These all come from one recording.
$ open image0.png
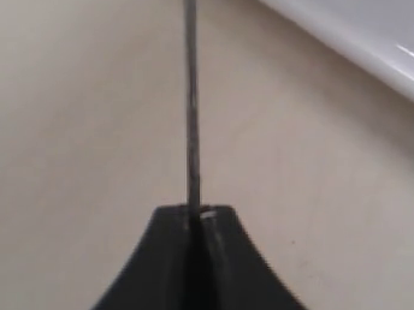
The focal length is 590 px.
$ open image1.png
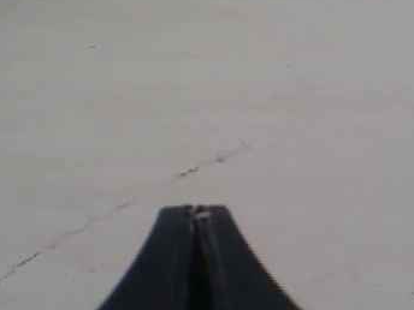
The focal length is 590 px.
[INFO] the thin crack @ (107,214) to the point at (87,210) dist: 1.3 cm
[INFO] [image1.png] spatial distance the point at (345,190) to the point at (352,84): 11.0 cm
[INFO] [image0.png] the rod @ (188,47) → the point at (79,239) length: 8.0 cm
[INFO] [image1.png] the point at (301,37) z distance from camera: 50.1 cm
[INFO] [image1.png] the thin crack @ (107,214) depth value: 35.7 cm
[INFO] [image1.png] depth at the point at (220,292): 8.6 cm
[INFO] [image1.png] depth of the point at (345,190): 36.6 cm
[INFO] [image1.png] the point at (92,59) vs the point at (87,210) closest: The point at (87,210)
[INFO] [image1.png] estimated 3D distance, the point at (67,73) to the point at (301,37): 19.9 cm
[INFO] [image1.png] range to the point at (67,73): 47.0 cm
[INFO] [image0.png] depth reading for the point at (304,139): 20.8 cm
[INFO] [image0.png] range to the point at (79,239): 20.1 cm
